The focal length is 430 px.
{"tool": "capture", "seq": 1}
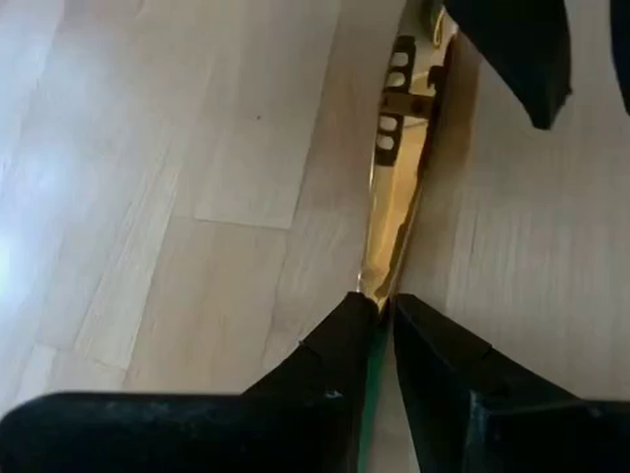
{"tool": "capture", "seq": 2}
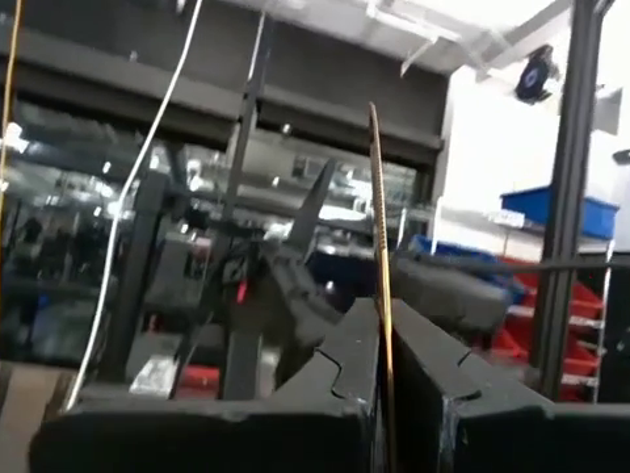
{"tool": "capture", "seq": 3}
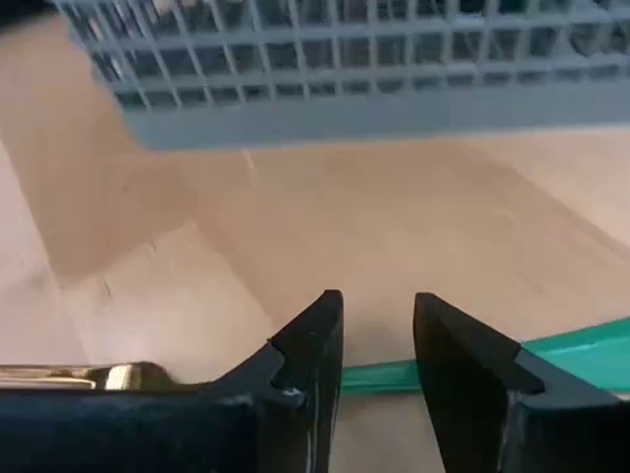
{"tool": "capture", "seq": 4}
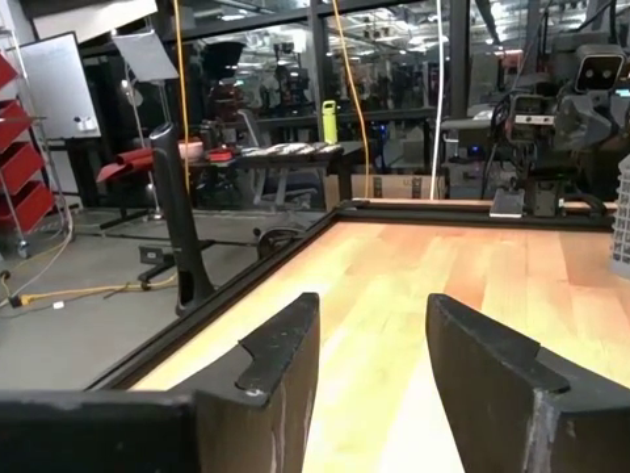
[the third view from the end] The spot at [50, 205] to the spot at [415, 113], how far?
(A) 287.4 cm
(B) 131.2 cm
(A)
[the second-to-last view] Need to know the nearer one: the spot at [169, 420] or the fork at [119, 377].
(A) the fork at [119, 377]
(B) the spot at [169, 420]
(B)
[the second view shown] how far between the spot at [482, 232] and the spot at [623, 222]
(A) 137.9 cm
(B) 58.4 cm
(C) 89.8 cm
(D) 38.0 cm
(C)
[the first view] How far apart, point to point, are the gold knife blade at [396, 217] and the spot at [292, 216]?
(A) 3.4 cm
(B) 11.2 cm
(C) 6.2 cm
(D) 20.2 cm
(A)
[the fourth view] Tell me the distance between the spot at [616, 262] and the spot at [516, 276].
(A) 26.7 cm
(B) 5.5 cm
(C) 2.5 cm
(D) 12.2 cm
(D)
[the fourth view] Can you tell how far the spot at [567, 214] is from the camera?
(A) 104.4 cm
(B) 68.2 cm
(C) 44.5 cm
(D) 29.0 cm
(B)
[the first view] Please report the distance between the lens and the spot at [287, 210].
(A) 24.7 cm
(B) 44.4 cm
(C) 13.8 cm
(C)
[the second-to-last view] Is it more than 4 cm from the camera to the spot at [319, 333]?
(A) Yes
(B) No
(A)
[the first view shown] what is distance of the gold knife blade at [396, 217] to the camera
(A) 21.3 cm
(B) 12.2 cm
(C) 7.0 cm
(B)
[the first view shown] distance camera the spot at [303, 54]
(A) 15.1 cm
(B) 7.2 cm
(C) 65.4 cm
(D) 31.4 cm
(A)
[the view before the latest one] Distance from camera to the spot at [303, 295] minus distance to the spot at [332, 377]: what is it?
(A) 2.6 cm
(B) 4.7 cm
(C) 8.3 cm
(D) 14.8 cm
(B)
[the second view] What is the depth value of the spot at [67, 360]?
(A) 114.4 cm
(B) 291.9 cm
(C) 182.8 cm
(B)
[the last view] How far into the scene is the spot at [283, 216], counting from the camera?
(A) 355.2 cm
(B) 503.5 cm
(A)
